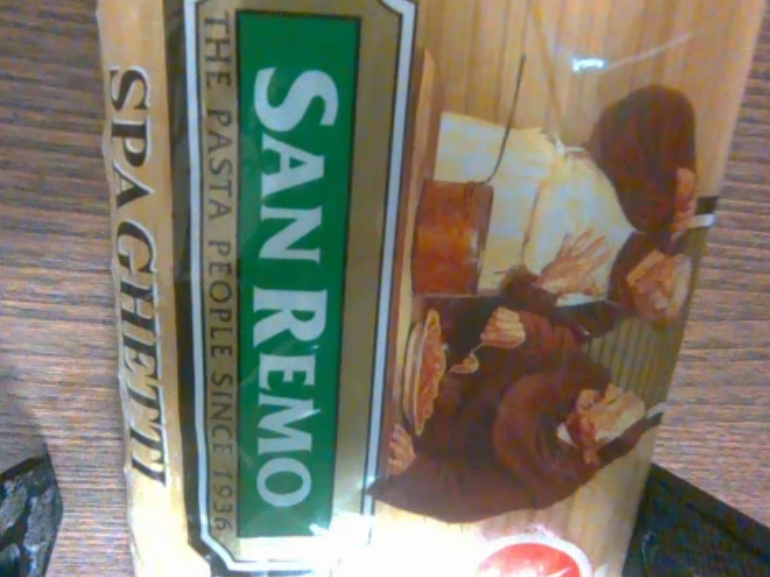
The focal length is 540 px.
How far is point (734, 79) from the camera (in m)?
0.061
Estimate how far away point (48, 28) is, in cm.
7.6
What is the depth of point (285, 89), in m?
0.058
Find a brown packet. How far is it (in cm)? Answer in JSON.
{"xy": [413, 170], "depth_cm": 6.0}
